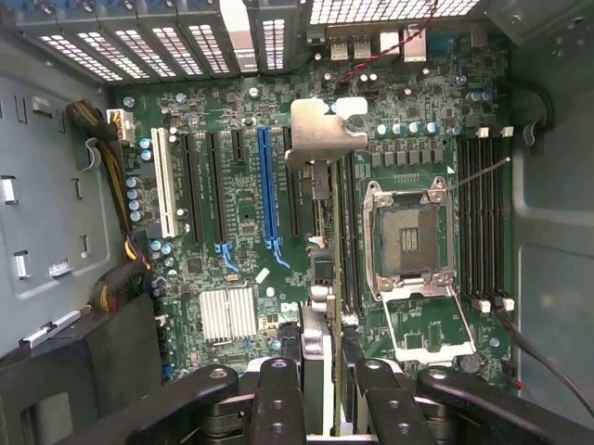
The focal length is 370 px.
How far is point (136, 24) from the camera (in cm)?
19.0
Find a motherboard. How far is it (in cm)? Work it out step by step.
Pixel: (238, 222)
Opposite edges: (131, 217), (509, 208)
Apparent span = sqrt((509 - 131)**2 + (217 - 208)**2) = 378 px
Actual span ~ 31.6 cm
Distance = focal length * actual span / apparent span = 370 * 31.6 / 378 = 30.9 cm
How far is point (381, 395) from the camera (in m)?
0.09
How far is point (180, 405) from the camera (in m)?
0.09
